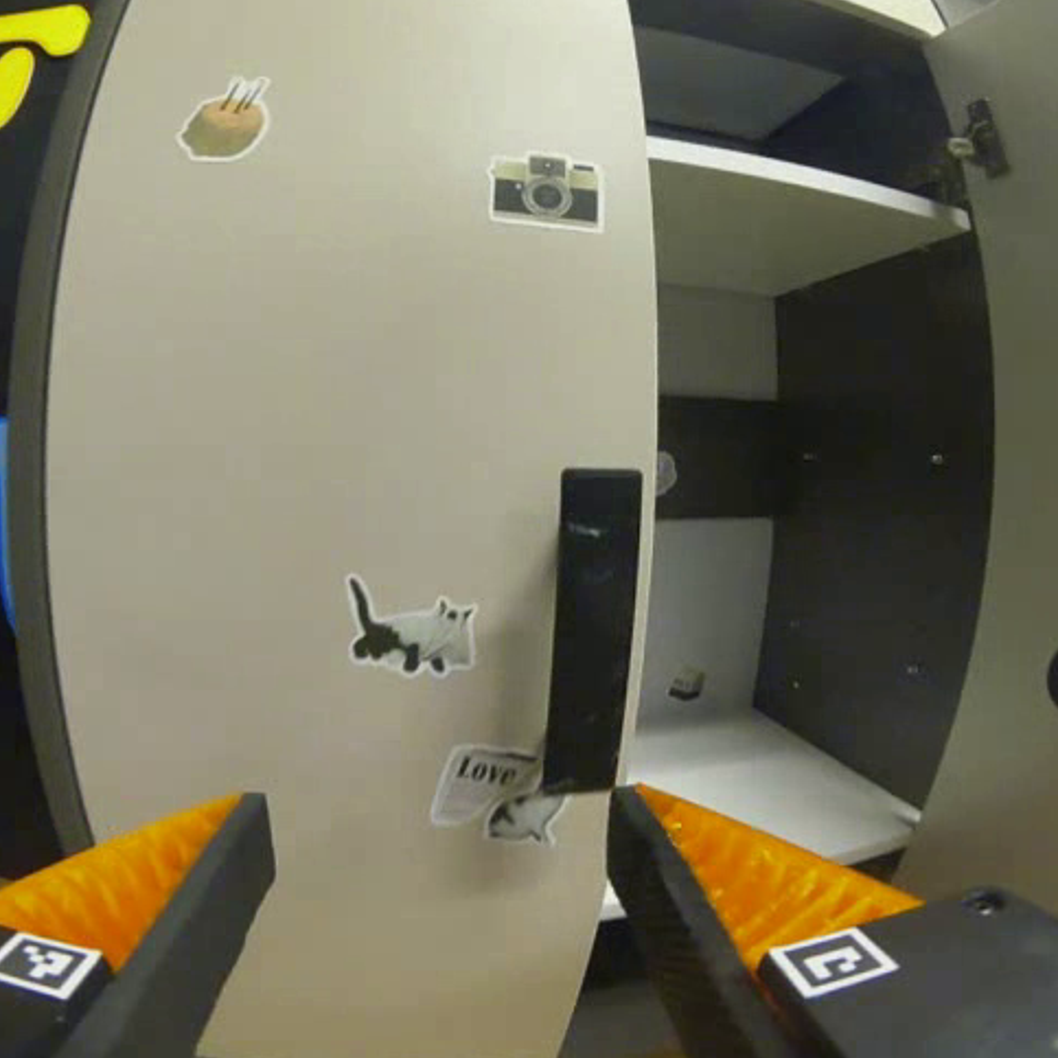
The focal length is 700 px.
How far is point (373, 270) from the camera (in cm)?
26.9
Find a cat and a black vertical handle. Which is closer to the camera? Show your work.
Cat: at (410, 640), depth ~ 27.5 cm
Black vertical handle: at (596, 564), depth ~ 24.4 cm
Compare the depths: 24.4 < 27.5
Closer: black vertical handle
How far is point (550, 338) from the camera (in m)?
0.275
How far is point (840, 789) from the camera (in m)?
0.430
